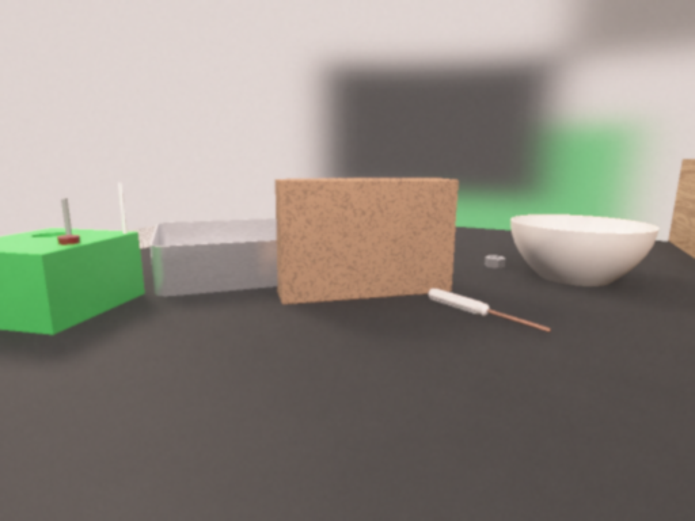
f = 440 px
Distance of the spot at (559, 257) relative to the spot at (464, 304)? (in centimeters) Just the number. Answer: 16.9
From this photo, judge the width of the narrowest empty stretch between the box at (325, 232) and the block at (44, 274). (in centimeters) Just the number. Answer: 15.7
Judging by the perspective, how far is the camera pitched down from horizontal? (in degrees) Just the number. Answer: 13
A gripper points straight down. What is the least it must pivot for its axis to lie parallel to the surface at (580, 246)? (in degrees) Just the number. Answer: 15
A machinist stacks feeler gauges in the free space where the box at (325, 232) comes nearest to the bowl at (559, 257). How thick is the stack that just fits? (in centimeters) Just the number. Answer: 11.3
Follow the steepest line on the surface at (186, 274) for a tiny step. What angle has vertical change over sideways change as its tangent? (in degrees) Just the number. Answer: 90
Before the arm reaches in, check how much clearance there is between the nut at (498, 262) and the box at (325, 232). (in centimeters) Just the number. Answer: 13.1
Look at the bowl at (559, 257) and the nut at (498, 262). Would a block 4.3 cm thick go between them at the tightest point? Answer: nope
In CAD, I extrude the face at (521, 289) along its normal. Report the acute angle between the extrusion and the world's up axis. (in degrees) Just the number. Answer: 0
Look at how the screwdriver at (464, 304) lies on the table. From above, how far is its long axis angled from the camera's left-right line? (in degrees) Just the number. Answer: 52
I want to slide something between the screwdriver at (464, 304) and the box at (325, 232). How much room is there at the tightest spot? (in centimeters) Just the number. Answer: 1.6
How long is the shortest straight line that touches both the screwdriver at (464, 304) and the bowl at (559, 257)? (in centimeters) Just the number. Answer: 15.2
